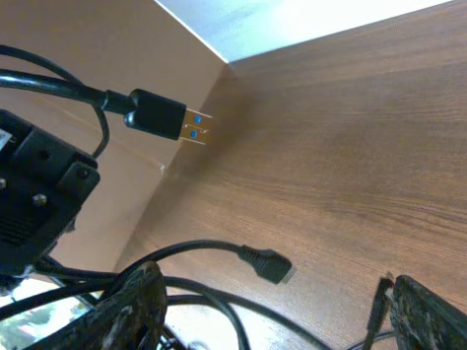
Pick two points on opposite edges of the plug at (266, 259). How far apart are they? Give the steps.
True size ≈ 4.8 cm
Edge pixels: (259, 276), (271, 250)
Size in pixels = sqrt((271 - 259)^2 + (276 - 250)^2) = 29 px
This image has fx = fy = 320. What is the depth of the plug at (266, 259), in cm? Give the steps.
Depth = focal length * true size / size in pixels = 320 * 4.8 / 29 = 53.0 cm
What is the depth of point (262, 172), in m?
0.68
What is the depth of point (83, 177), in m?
0.21
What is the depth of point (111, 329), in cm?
6.5
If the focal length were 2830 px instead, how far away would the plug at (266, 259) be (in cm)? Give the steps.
Depth = focal length * true size / size in pixels = 2830 * 4.8 / 29 = 468.4 cm
